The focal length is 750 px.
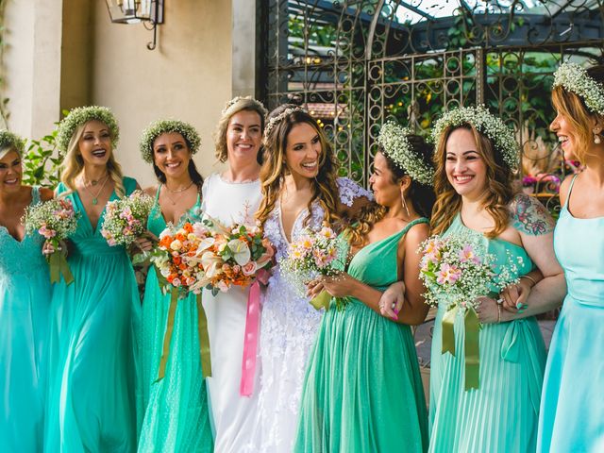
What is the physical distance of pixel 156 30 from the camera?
7.52m

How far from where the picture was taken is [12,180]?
17.7ft

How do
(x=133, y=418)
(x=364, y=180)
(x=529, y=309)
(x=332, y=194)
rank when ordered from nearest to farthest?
1. (x=529, y=309)
2. (x=332, y=194)
3. (x=133, y=418)
4. (x=364, y=180)

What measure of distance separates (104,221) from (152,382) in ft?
3.80

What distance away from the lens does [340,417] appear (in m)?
3.79

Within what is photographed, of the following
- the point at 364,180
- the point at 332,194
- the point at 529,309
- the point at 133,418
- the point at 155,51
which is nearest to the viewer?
the point at 529,309

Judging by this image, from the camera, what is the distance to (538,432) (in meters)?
3.22

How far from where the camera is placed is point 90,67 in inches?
325

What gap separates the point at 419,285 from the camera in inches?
150

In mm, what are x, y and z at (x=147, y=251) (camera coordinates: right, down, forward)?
(-1028, 167, 5023)

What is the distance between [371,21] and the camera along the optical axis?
6.28 m

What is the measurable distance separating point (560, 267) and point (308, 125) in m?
1.68

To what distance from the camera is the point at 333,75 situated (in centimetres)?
645

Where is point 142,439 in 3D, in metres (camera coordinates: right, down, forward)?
(-1.04, 1.39, 4.91)

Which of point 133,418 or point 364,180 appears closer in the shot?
point 133,418

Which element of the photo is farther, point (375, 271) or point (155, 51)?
point (155, 51)

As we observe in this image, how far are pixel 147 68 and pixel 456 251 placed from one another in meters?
5.28

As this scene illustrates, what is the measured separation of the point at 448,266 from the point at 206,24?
15.6ft

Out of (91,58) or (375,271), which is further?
(91,58)

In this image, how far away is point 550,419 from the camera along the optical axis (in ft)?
10.5

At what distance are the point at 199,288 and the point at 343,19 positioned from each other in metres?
3.02

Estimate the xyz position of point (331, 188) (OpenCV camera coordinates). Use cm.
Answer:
(18, -23, 445)

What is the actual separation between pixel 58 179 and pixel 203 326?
12.5ft
